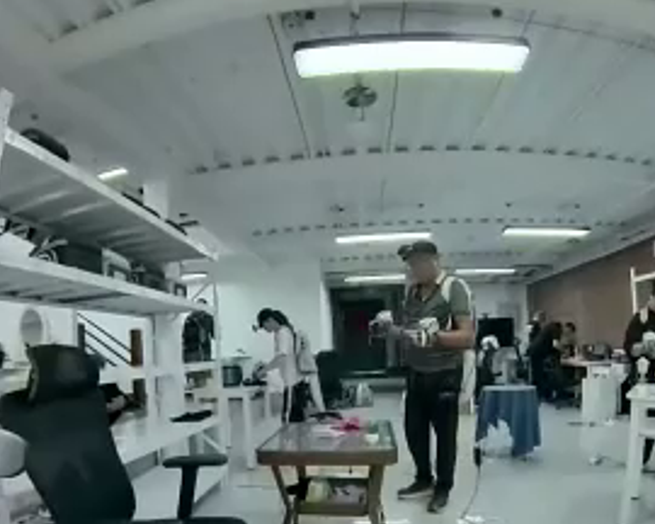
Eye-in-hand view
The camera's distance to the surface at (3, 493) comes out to 0.75 m.
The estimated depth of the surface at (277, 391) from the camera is 3.80 m.
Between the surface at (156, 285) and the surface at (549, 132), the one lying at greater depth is the surface at (549, 132).
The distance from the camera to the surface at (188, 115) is 2.92 m.
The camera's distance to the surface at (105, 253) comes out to 1.87 m.
